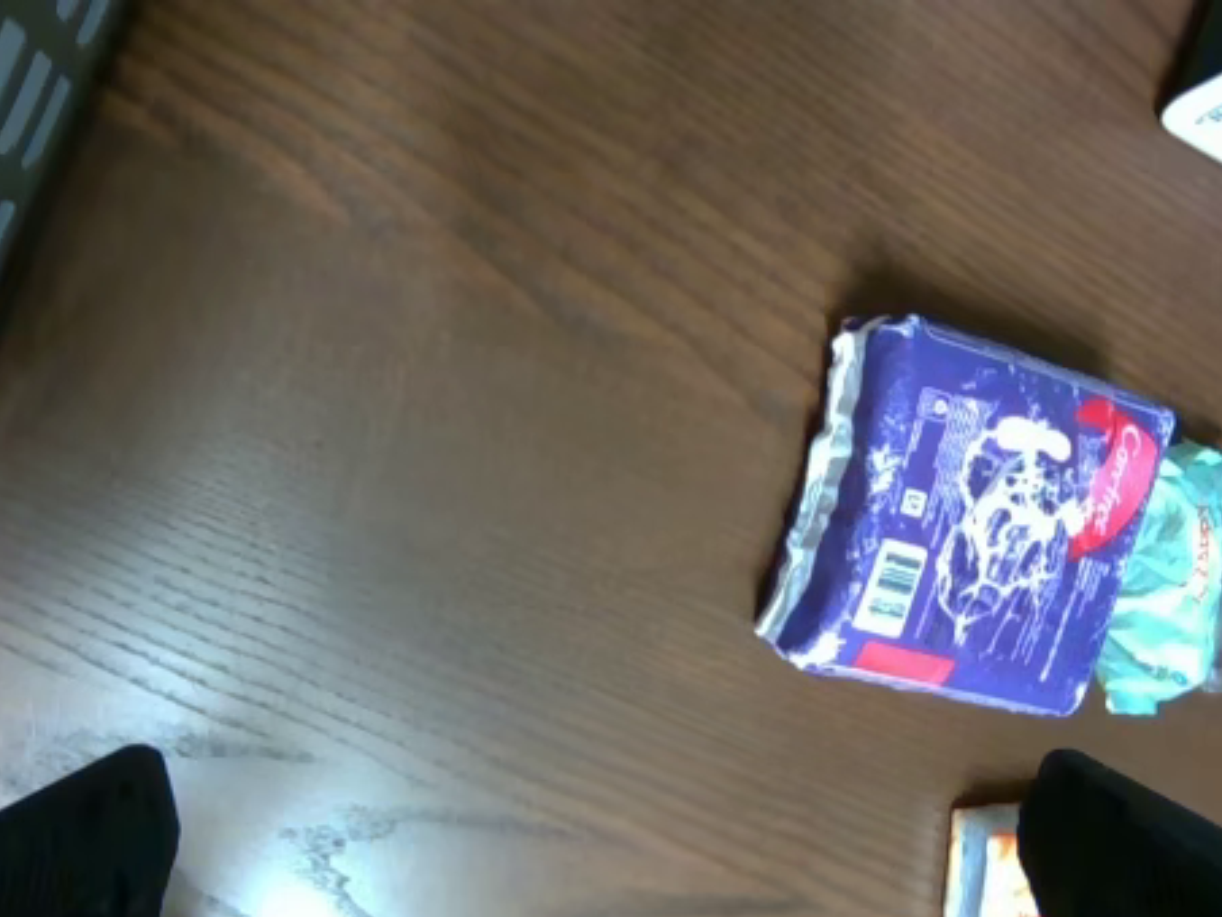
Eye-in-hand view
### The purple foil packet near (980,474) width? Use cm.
The breadth of the purple foil packet near (980,474) is about 12.2 cm.

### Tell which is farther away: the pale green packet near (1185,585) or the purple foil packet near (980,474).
Depth comparison of the pale green packet near (1185,585) and the purple foil packet near (980,474): the farther is the pale green packet.

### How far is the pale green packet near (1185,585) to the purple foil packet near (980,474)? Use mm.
Taking depth into account, the pale green packet near (1185,585) and the purple foil packet near (980,474) are 122 mm apart.

